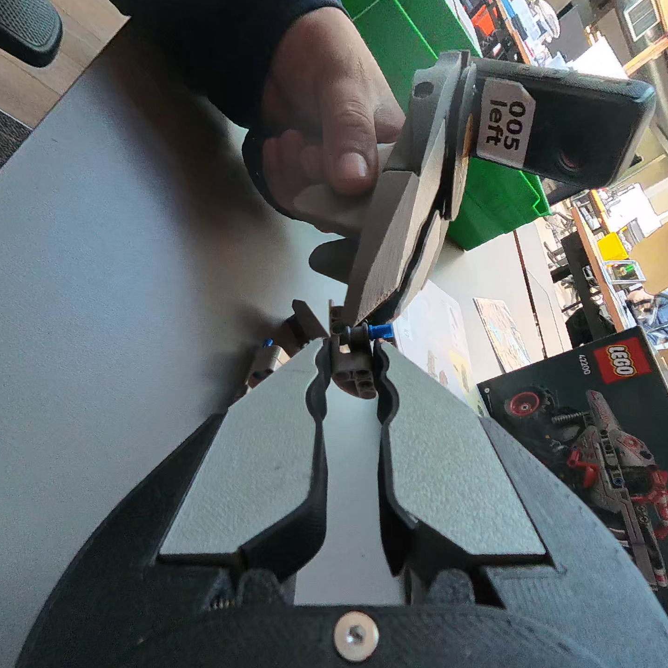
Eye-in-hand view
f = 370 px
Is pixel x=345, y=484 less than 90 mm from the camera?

No

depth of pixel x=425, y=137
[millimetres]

Pixel x=425, y=137 sits about 156 mm away.

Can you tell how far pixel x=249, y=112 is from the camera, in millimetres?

About 248 mm.

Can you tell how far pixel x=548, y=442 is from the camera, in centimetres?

The camera is 28.8 cm from pixel x=548, y=442.

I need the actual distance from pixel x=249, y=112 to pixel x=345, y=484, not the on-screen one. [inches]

That's roughly 9.0 in.

